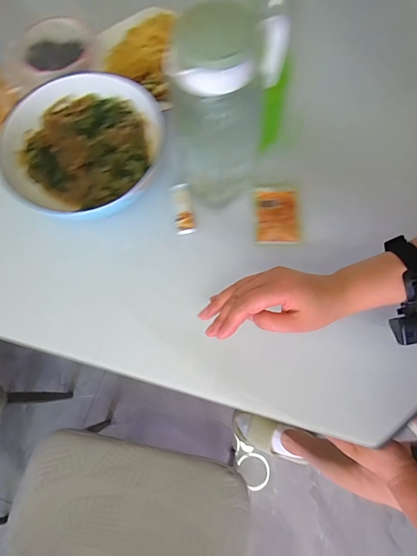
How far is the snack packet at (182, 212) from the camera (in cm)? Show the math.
Endpoints: (179, 183), (186, 234)
Real span ~ 7.5 cm
Apparent span = sqrt((186 - 179)**2 + (234 - 183)**2) = 51 px
Focal length ~ 350 px
Distance = focal length * real span / apparent span = 350 * 7.5 / 51 = 51.5 cm
